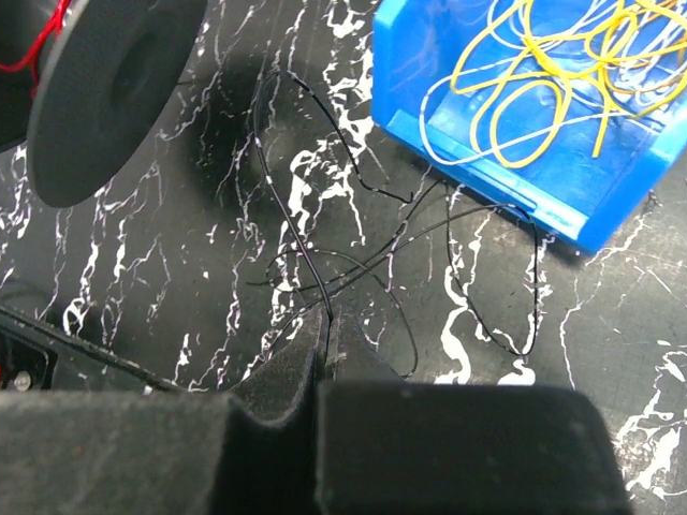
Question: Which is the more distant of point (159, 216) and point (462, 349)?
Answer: point (159, 216)

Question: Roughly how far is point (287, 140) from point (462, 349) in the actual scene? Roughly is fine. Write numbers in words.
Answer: twenty-one centimetres

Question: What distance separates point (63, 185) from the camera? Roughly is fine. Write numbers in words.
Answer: twenty-seven centimetres

